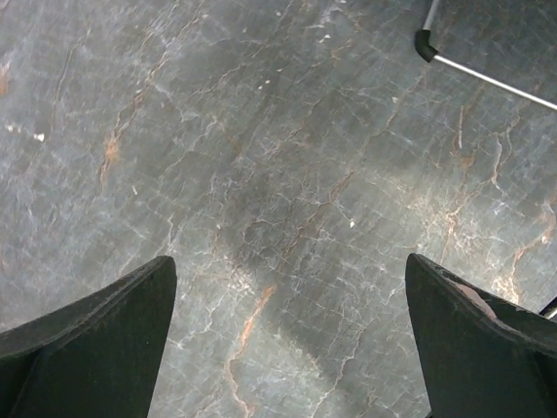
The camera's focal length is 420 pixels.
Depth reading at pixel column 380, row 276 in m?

roughly 0.338 metres

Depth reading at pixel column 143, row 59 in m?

roughly 0.337 metres

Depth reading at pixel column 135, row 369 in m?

roughly 0.112 metres

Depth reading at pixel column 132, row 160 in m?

roughly 0.337 metres

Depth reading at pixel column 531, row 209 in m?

roughly 0.339 metres

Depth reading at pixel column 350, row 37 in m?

roughly 0.338 metres

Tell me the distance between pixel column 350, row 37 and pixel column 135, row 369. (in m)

roughly 0.305 metres

